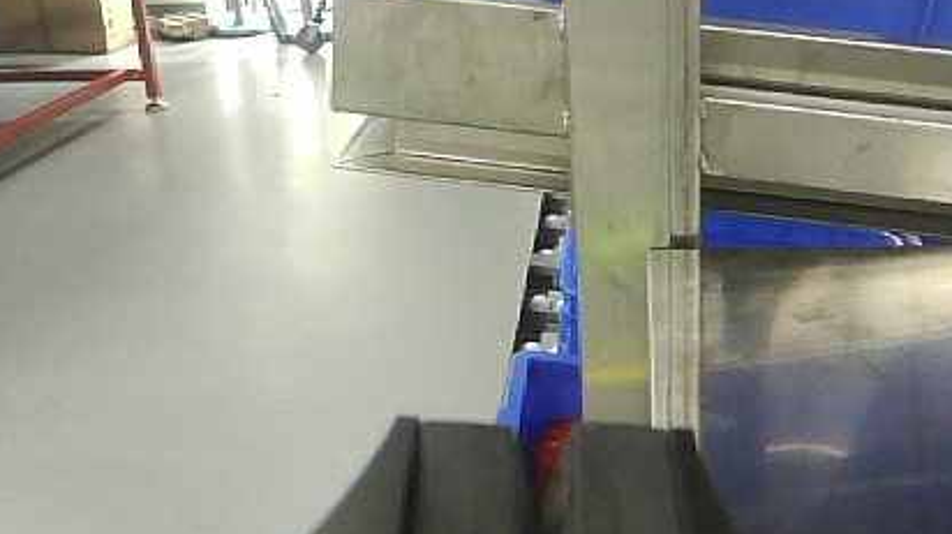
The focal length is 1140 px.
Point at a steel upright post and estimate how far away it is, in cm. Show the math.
Location: (627, 52)
Opposite edges: (569, 86), (698, 86)
Size in the image = 698 − 569 = 129 px
True size ≈ 6.0 cm
Distance from the camera = focal length × true size ÷ size in the image = 1140 × 6.0 ÷ 129 = 53.0 cm
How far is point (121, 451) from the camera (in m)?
2.064
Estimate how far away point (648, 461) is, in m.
0.106
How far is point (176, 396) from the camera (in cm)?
225.0
